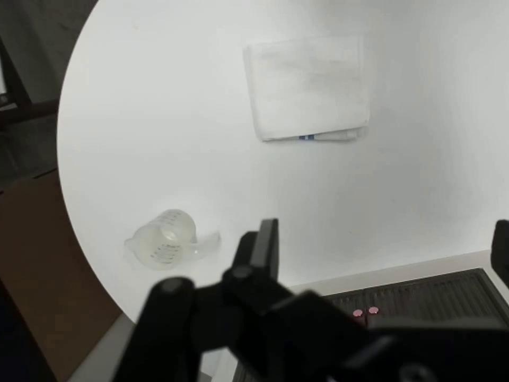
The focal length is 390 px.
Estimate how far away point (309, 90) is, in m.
0.578
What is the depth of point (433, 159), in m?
0.623
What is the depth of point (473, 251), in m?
0.676
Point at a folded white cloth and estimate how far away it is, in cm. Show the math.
Location: (310, 88)
Edge pixels: (249, 96), (369, 85)
Size in the image = √((369 − 249)² + (96 − 85)²) = 121 px
Physical size ≈ 18.1 cm
Depth = focal length × physical size ÷ size in the image = 390 × 18.1 ÷ 121 = 58.3 cm
